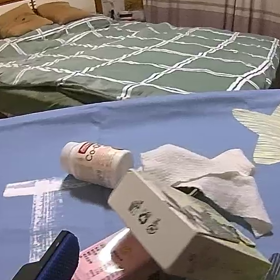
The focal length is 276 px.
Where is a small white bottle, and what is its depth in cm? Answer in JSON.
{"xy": [96, 164], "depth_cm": 28.8}
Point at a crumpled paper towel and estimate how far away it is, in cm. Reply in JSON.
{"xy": [214, 180], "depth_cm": 29.1}
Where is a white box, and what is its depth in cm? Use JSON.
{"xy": [183, 238], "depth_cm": 14.5}
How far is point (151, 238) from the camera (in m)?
0.156
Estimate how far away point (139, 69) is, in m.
1.190
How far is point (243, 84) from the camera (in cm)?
104.4
